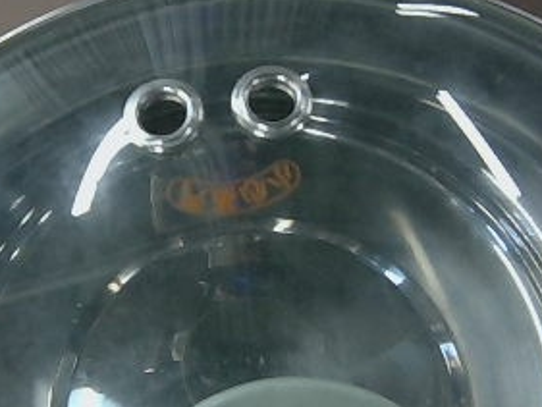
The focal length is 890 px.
Q: Camera distance of the point at [0, 97]?
A: 0.201 meters
Q: The point at [207, 83] from the point at [348, 379], distance?
A: 0.103 meters
Q: Depth to the point at [298, 292], please.
A: 0.273 meters
Q: Determine whether the point at [189, 309] is located at a distance greater than 0.2 meters from the camera.
A: Yes
Q: How far is the point at [348, 379] from where the picture was taken?
A: 0.270 meters
Q: Does the point at [272, 404] sit beyond the 0.37 meters mark from the camera?
A: No
